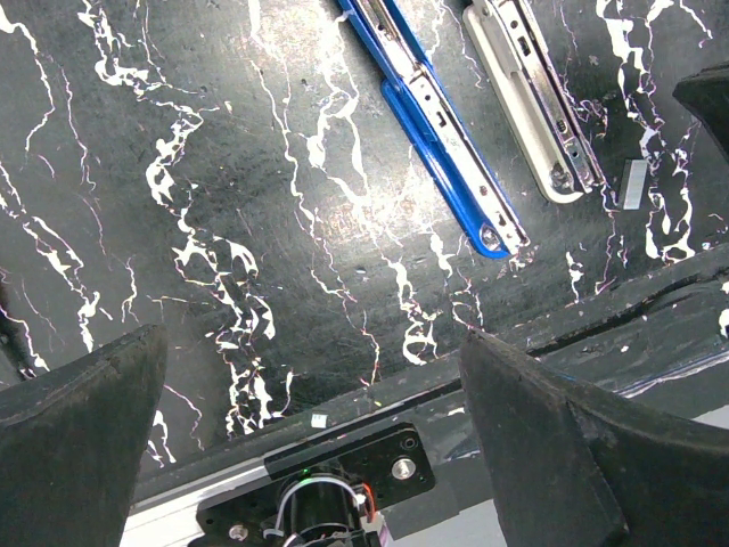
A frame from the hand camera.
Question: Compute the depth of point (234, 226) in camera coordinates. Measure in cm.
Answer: About 33.5 centimeters from the camera.

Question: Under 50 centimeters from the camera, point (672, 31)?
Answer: Yes.

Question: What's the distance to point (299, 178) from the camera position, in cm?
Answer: It's 33.5 centimeters away.

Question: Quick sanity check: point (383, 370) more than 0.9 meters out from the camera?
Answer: No.

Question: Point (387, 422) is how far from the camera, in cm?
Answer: 41.3 centimeters from the camera.

